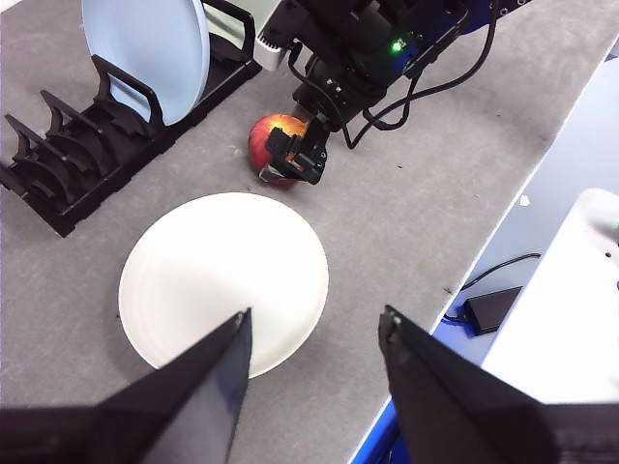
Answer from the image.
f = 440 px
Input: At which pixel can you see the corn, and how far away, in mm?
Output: No corn in view, so I can't say.
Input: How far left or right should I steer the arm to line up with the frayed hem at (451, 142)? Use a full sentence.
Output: I can't find the frayed hem in this picture.
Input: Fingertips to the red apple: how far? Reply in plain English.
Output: Straight-line range from the fingertips to the red apple: 364 mm.
